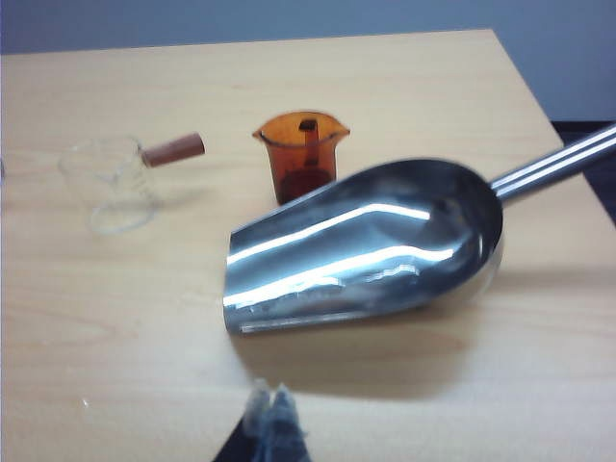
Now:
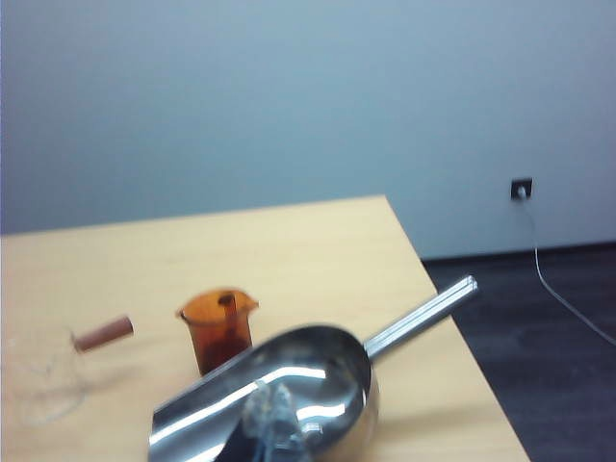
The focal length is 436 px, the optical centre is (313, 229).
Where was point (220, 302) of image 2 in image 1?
[301, 128]
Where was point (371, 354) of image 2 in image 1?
[500, 194]
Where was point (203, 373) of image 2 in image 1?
[281, 202]
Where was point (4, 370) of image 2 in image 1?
[70, 176]
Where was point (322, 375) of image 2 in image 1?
[425, 217]
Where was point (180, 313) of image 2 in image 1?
[258, 132]
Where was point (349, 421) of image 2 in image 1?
[460, 267]
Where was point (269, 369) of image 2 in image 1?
[361, 203]
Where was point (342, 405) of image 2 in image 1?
[448, 250]
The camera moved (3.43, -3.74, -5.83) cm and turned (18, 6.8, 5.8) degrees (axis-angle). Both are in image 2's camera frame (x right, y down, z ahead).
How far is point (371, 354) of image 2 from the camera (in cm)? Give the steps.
Same point in image 1: (500, 194)
Lens distortion: small
Corrected for the turn = (500, 194) rotated by (-18, -6.8, -5.8) degrees = (446, 315)
Shift in x = 446 - 371 = 75 px
Pixels from centre = 446 - 313 = 133 px
Depth = (focal length · move right - pixels from centre · move ahead) / shift = (436 · 3.43 - 133 · (-5.83)) / 75 = (1495.48 - (-775.39)) / 75 = 2270.87 / 75 = 30.3 cm
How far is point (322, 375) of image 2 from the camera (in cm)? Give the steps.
Same point in image 1: (425, 217)
Lens distortion: small
Corrected for the turn = (425, 217) rotated by (-18, -6.8, -5.8) degrees = (379, 347)
Shift in x = 379 - 322 = 57 px
Pixels from centre = 379 - 313 = 66 px
Depth = (focal length · move right - pixels from centre · move ahead) / shift = (436 · 3.43 - 66 · (-5.83)) / 57 = (1495.48 - (-384.78)) / 57 = 1880.26 / 57 = 33.0 cm
